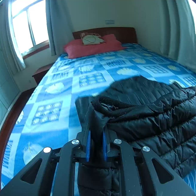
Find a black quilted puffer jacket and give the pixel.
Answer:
(163, 114)

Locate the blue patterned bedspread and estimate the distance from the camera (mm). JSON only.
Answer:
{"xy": [59, 78], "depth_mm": 665}

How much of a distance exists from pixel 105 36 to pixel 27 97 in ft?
6.544

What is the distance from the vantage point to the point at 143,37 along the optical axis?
1204mm

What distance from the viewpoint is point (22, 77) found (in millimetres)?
1507

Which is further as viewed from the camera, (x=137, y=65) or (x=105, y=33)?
(x=105, y=33)

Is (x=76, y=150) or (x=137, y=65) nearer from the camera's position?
(x=76, y=150)

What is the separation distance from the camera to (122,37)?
4.490ft

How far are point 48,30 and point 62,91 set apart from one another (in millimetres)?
1356

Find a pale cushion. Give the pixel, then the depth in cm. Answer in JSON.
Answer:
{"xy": [91, 40], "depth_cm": 111.7}

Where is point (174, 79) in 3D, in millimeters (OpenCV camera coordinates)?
(519, -132, 457)

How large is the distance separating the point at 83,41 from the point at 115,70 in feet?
2.758

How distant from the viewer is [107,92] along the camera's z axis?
1.327 ft

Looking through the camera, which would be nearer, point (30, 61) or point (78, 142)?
point (78, 142)

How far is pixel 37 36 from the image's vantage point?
4.083 ft

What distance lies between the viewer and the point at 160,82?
416mm

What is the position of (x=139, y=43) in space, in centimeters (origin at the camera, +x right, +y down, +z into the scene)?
(77.8, -101.7, 138.6)

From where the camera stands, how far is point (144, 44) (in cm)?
125.5

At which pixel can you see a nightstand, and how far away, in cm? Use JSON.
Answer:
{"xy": [41, 73], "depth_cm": 129.1}

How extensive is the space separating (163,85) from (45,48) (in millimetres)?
1857

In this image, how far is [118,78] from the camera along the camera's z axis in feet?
1.736
